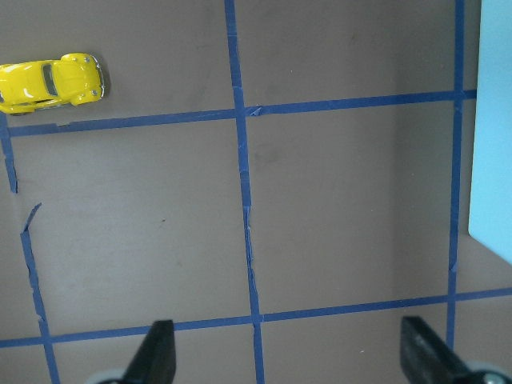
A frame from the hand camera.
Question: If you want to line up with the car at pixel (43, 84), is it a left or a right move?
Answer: left

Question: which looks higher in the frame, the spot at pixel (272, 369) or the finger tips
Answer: the finger tips

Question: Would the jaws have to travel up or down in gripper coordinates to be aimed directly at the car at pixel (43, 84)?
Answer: up

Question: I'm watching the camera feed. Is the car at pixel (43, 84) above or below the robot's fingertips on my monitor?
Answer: above

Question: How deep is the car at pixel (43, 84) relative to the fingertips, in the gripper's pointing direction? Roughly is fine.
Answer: 8 inches

